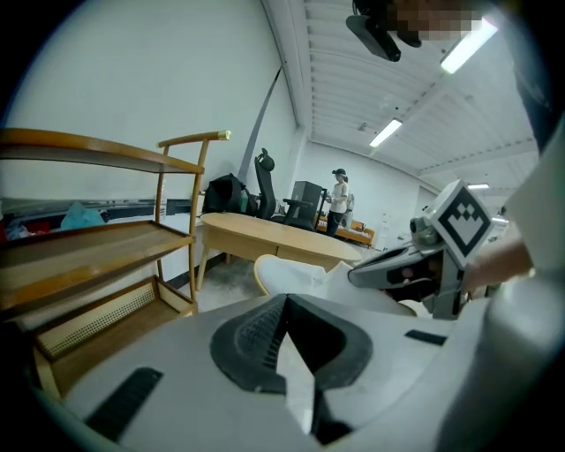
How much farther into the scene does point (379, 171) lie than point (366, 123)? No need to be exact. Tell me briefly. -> Approximately 1.2m.
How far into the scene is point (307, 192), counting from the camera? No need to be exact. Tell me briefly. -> I'd say 2.2m.
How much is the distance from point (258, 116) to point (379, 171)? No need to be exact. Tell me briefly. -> 4.0m or so.
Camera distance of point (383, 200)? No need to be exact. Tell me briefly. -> Its depth is about 3.5m.
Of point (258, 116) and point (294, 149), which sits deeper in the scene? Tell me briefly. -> The more distant is point (294, 149).
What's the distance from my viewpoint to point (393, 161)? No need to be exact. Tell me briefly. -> About 3.3m from the camera.
